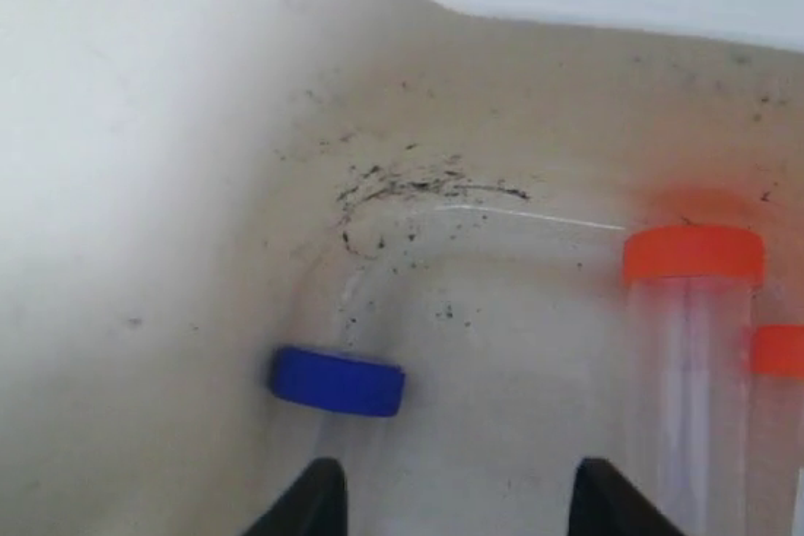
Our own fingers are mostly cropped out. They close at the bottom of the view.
how far do I still have to push forward to be even with the blue-capped tube at (337, 380)
(in cm) Roughly is fine. Tell me briefly. Still 7 cm.
The blue-capped tube at (337, 380) sideways from the fingers: how far? (in cm) Roughly is fine. Answer in a sentence. I'd say 3 cm left.
